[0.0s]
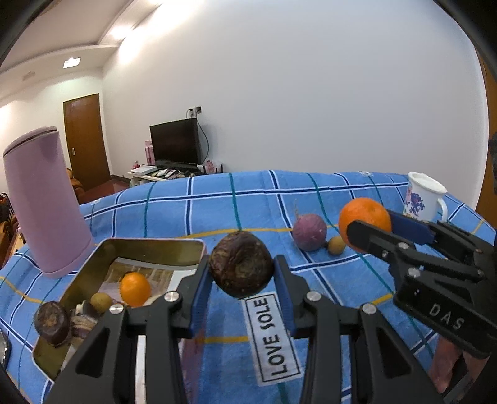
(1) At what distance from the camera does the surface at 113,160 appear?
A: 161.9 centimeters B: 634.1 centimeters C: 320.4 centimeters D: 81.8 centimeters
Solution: C
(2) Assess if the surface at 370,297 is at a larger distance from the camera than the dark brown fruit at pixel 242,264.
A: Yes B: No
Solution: A
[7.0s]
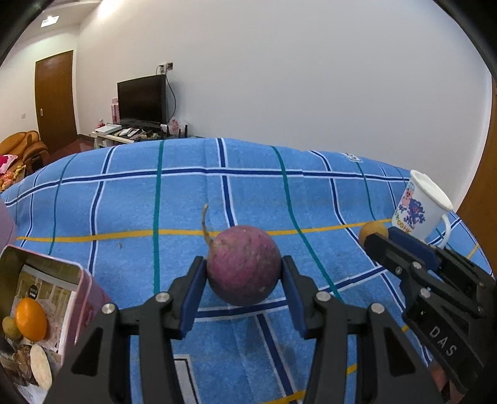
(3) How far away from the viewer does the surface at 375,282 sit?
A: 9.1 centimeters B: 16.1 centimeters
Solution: B
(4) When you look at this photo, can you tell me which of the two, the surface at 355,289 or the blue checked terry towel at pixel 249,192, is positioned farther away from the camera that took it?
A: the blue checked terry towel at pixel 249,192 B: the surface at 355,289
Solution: A
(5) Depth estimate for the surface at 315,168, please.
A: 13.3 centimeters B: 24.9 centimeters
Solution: B
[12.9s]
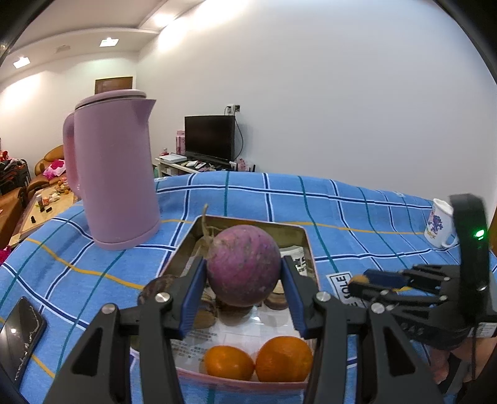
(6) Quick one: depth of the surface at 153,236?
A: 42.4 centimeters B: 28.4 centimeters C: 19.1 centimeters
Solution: B
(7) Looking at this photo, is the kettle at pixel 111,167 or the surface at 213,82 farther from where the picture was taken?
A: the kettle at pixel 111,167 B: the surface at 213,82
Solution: B
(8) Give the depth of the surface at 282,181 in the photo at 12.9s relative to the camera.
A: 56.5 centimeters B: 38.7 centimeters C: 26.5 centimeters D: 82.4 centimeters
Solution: B
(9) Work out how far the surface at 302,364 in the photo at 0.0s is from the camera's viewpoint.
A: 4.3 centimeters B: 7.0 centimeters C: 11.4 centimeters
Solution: C
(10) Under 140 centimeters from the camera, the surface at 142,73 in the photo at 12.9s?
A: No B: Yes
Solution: A
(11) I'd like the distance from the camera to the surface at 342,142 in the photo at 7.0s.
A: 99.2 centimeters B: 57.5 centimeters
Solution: A
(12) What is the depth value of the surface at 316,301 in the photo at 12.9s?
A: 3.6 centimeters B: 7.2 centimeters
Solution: B
